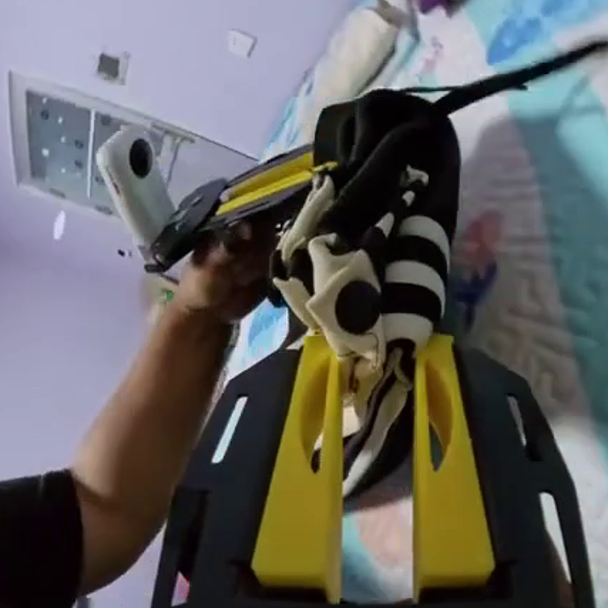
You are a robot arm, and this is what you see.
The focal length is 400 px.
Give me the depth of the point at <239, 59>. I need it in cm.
Somewhere near 134.3 cm.
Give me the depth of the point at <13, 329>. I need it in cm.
Somewhere near 235.2 cm.
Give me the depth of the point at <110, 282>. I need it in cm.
Somewhere near 275.5 cm.
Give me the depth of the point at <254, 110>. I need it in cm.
Somewhere near 152.9 cm.
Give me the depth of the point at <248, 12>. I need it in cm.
Somewhere near 118.4 cm.
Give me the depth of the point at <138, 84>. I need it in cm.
Somewhere near 147.2 cm.
